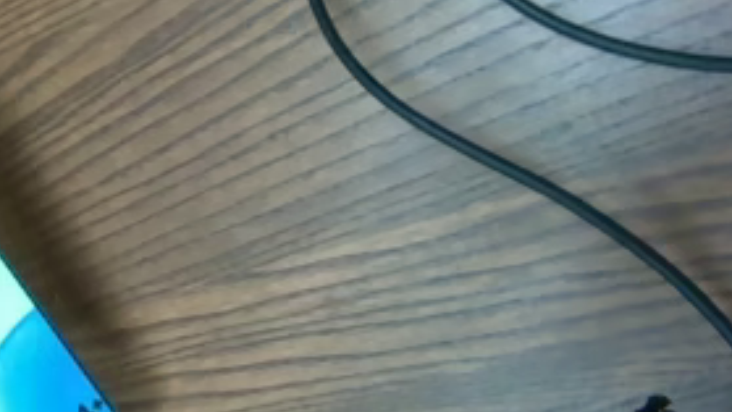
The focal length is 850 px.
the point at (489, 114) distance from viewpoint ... 30.2 cm
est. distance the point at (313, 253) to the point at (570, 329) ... 9.2 cm
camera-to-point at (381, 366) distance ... 32.3 cm
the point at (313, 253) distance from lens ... 32.5 cm
